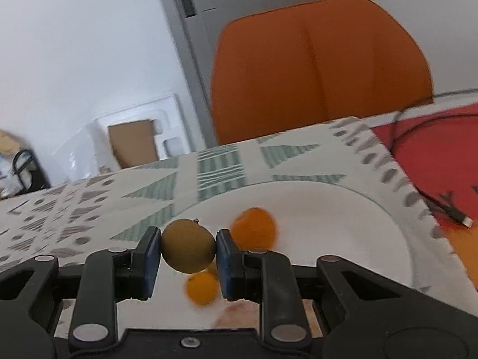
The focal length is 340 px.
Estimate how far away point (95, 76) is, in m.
1.663
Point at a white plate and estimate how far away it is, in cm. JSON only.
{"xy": [320, 218], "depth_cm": 25.5}
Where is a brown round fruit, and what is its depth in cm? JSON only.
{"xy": [186, 244], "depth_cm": 12.4}
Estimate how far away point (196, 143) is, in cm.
177.6
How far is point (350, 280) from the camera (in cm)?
8.0
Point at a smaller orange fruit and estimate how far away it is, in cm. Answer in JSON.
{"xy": [254, 226], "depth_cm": 25.0}
